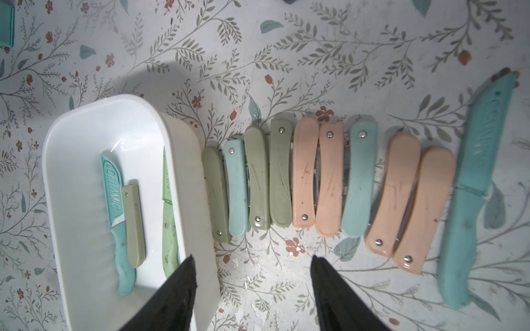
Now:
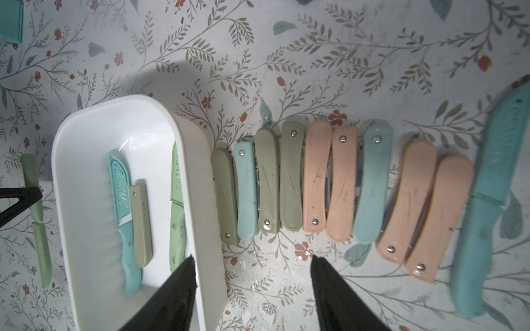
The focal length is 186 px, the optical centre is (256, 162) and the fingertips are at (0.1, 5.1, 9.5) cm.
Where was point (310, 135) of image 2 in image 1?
[298, 132]
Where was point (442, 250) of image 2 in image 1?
[428, 241]
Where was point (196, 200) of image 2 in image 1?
[185, 198]
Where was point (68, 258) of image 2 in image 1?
[60, 259]
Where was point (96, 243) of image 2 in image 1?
[89, 244]
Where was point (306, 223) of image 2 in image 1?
[296, 219]
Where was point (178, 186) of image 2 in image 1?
[169, 185]
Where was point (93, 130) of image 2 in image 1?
[84, 131]
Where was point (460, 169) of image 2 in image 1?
[443, 161]
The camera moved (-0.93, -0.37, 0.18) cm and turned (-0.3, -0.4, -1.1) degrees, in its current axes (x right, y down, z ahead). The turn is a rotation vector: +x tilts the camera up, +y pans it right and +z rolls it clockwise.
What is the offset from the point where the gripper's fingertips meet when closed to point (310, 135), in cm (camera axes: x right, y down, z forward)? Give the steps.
Match in image 1: (298, 132)
Lens distortion: small
Without the rotation = (298, 132) rotated by (0.3, 0.4, 1.1) degrees = (300, 132)
Disparity in x = 300 - 310 = -10 px
Pixels from centre = 300 - 256 = 44 px
Depth = (focal length * move right - pixels from centre * move ahead) / disparity = (186 * (-0.93) - 44 * 0.18) / (-10) = (-172.98 - 7.92) / (-10) = -180.9 / (-10) = 18.1 cm
Right of the camera: about 5.2 cm
Down from the camera: about -2.4 cm
From the fingertips = (right, down, depth) - fingertips = (5.2, -2.4, 18.1) - (0.1, 5.1, 9.5) = (5.1, -7.5, 8.6) cm
Would the fingertips close on that exact spot? no
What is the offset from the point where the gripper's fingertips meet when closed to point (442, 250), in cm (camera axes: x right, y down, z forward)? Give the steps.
Match in image 1: (428, 241)
Lens distortion: small
Without the rotation = (428, 241) rotated by (0.3, 0.4, 1.1) degrees = (428, 244)
Disparity in x = 428 - 442 = -14 px
Pixels from centre = 428 - 256 = 172 px
Depth = (focal length * move right - pixels from centre * move ahead) / disparity = (186 * (-0.93) - 172 * 0.18) / (-14) = (-172.98 - 30.96) / (-14) = -203.94 / (-14) = 14.6 cm
Right of the camera: about 14.7 cm
Down from the camera: about 6.5 cm
From the fingertips = (right, down, depth) - fingertips = (14.7, 6.5, 14.6) - (0.1, 5.1, 9.5) = (14.6, 1.4, 5.1) cm
Would the fingertips close on that exact spot? no
